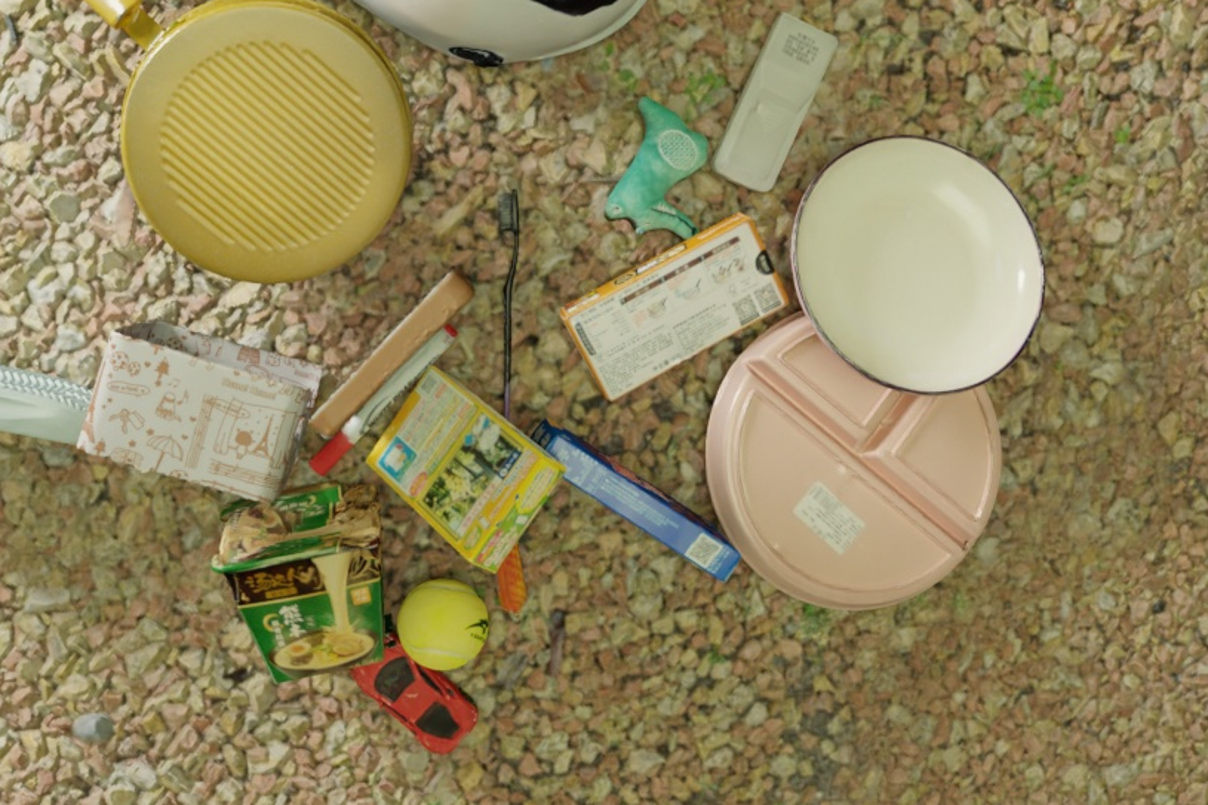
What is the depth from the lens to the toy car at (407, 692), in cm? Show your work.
Edges: (358, 666), (452, 750)
Real size parallel to the image plane ≈ 9.3 cm
Size in pixels = √((452 − 358)² + (750 − 666)²) = 126 px
Focal length ≈ 1360 px
Depth = focal length × real size / size in pixels = 1360 × 9.3 / 126 = 100.4 cm
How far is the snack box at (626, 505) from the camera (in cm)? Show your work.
Edges: (533, 432), (736, 566)
Real size parallel to the image plane ≈ 17.4 cm
Size in pixels = √((736 − 533)² + (566 − 432)²) = 243 px
Depth = focal length × real size / size in pixels = 1360 × 17.4 / 243 = 97.4 cm
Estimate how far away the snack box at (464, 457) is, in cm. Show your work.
Edges: (393, 419), (531, 522)
Real size parallel to the image plane ≈ 12.0 cm
Size in pixels = √((531 − 393)² + (522 − 419)²) = 172 px
Depth = focal length × real size / size in pixels = 1360 × 12.0 / 172 = 94.9 cm
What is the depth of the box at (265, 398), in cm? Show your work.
Edges: (102, 356), (473, 295)
Real size parallel to the image plane ≈ 25.0 cm
Size in pixels = √((473 − 102)² + (356 − 295)²) = 376 px
Depth = focal length × real size / size in pixels = 1360 × 25.0 / 376 = 90.4 cm
